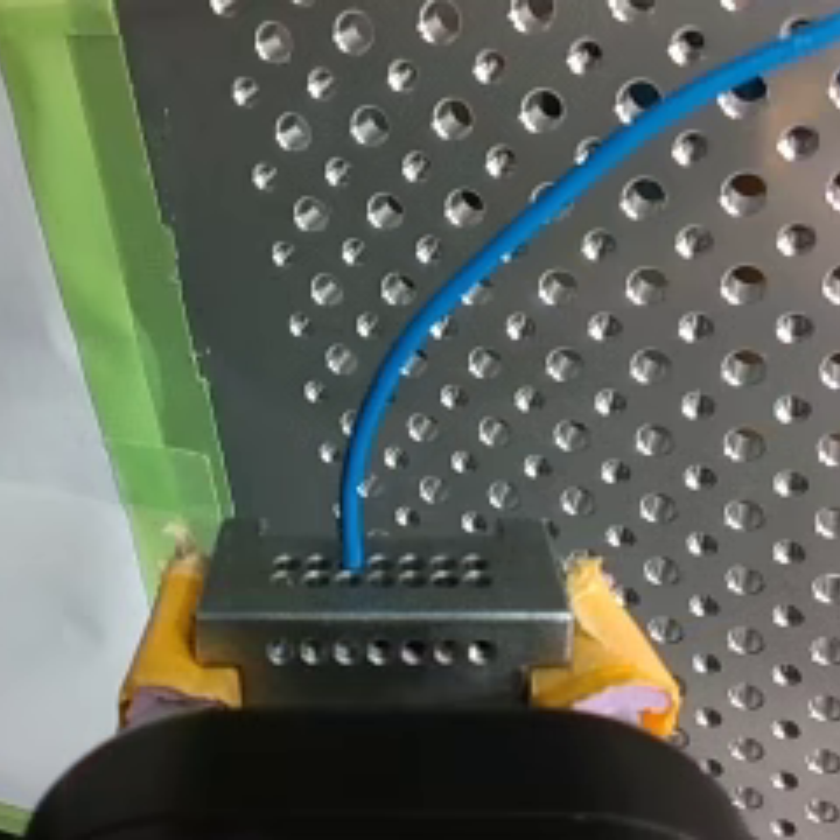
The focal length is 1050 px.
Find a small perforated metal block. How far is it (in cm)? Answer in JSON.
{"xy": [421, 631], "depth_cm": 11.1}
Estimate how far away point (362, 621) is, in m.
0.111
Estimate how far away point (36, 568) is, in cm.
39.2
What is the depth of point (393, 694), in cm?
11.3
